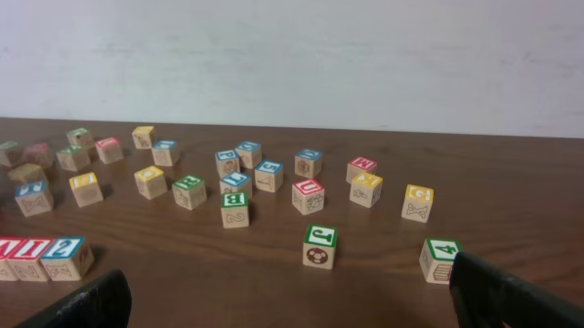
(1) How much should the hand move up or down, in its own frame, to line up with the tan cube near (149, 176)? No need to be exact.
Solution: down: 10 centimeters
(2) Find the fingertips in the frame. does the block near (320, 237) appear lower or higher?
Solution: higher
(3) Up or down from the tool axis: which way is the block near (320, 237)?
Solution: down
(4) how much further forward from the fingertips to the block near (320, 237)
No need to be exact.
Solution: 19 centimeters
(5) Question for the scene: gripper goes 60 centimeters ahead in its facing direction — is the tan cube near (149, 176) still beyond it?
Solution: no
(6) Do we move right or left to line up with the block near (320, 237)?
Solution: right
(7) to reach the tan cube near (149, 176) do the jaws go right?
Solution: no
